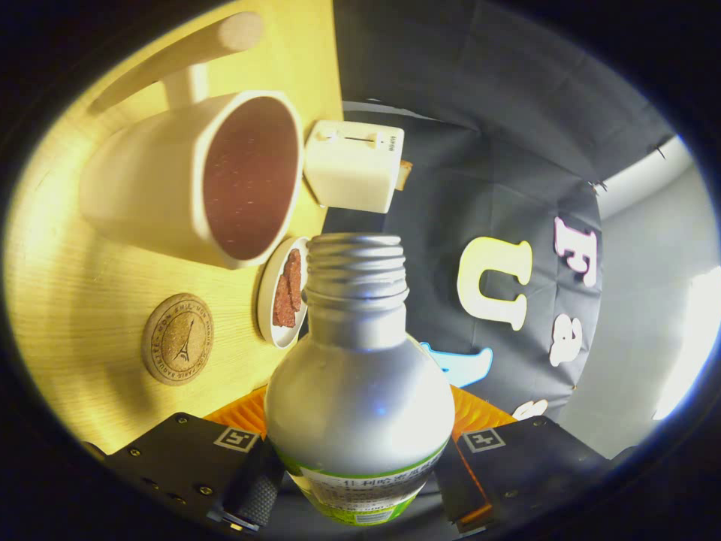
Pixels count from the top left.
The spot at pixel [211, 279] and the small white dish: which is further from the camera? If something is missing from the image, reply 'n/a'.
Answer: The small white dish
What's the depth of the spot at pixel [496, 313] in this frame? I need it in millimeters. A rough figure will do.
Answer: 724 mm
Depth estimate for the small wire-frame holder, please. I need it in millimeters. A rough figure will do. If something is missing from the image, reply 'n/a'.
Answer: n/a
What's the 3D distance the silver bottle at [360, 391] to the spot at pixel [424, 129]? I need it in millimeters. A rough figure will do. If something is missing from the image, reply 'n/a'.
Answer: 1025 mm
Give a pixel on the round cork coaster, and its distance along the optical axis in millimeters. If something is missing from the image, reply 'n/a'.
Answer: [177, 339], 147 mm
